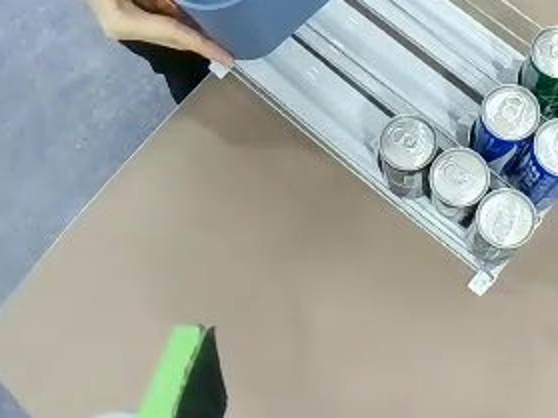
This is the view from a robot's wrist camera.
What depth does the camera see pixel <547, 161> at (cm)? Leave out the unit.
56.8
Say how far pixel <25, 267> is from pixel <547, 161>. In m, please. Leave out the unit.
1.471
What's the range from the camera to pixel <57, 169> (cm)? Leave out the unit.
178.3
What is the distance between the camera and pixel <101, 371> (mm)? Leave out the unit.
745
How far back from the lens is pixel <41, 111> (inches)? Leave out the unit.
71.8
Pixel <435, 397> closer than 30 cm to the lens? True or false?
False.
